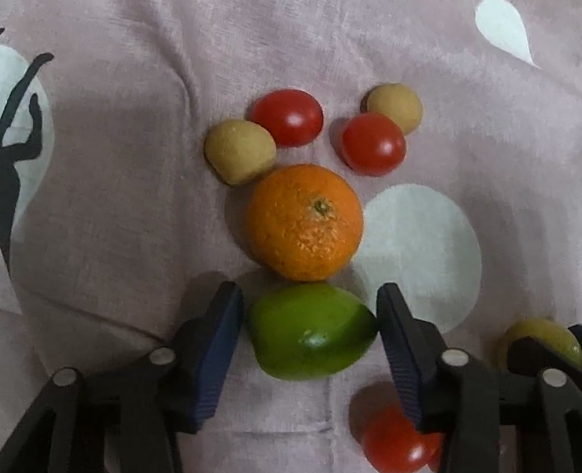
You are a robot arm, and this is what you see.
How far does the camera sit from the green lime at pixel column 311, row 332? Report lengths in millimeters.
Depth: 100 millimeters.
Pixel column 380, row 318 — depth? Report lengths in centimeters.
Close to 11.1 centimeters.
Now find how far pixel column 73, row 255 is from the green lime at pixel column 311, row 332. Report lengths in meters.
approx 0.072 meters
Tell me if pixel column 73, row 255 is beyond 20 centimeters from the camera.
No
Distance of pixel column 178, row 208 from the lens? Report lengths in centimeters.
It's 11.1 centimeters away.
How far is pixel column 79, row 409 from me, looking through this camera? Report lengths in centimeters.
Its depth is about 6.1 centimeters.
